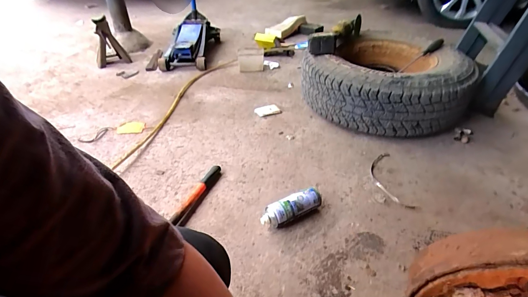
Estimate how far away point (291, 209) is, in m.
0.805
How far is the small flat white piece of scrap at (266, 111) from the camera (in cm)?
133.7
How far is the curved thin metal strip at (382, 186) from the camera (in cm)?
97.2
